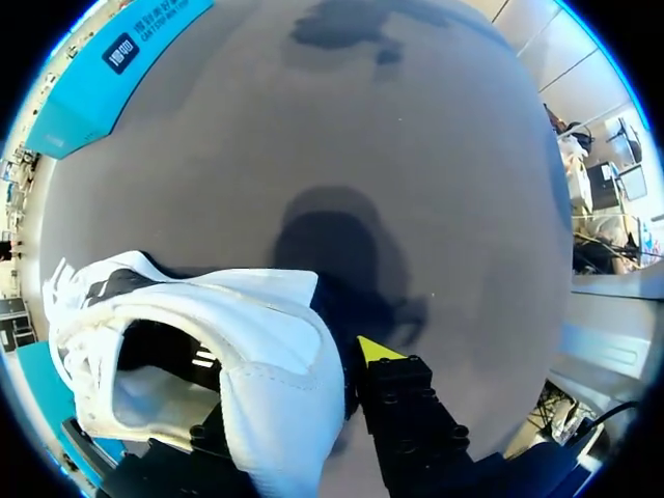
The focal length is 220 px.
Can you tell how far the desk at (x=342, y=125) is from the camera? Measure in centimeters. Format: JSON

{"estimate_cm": 15.1}

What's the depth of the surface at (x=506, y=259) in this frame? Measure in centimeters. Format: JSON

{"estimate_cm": 15.2}

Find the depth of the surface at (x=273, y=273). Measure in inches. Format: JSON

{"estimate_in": 5.1}

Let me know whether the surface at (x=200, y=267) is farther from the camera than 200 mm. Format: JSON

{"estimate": false}

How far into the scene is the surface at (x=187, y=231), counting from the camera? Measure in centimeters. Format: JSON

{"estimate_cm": 14.4}

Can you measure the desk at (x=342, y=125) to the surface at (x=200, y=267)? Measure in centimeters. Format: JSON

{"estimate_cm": 15.4}

